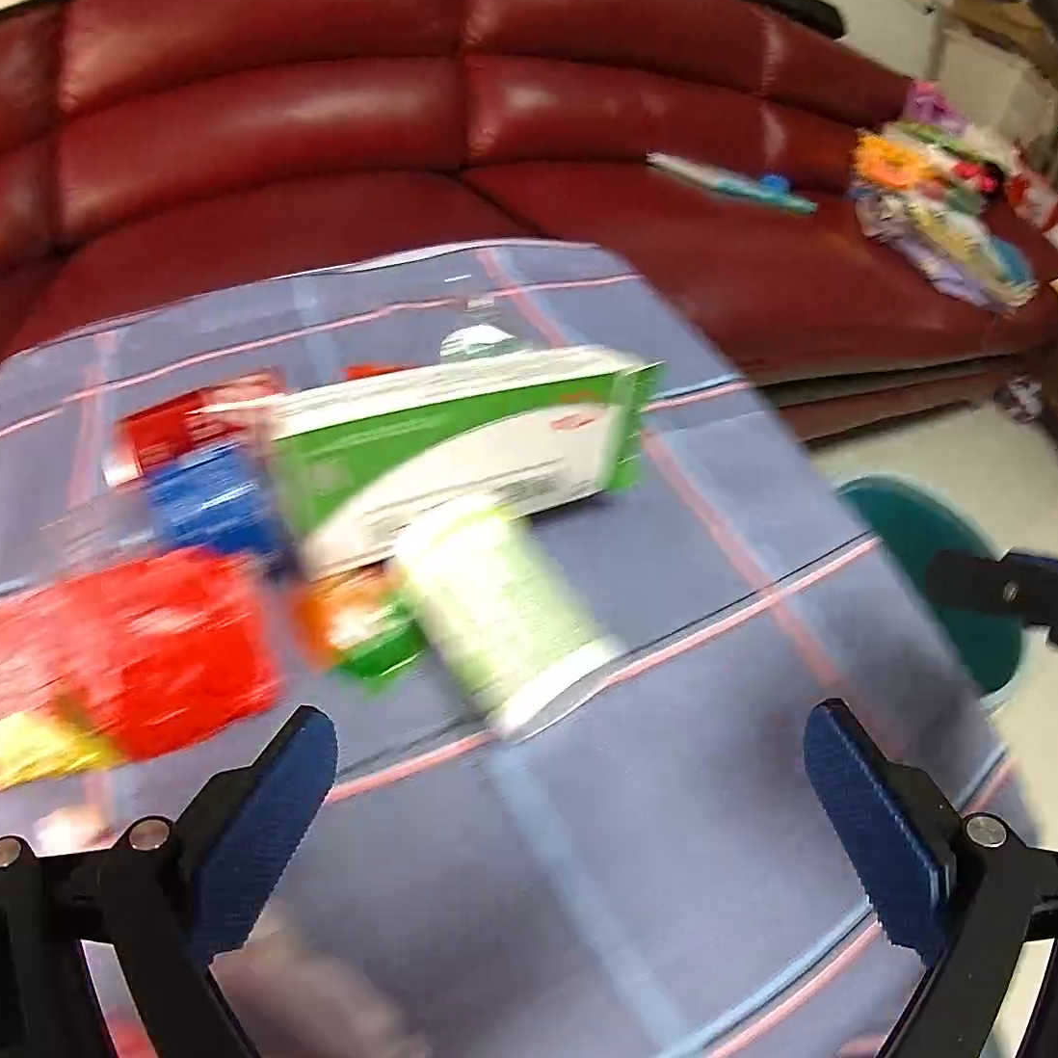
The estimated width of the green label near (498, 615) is six centimetres.
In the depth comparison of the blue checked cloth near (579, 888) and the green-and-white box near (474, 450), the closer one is the blue checked cloth.
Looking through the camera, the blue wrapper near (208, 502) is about twenty centimetres away.
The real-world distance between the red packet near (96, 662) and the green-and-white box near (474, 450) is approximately seventeen centimetres.
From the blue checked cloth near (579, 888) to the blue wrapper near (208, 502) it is twenty-one centimetres.
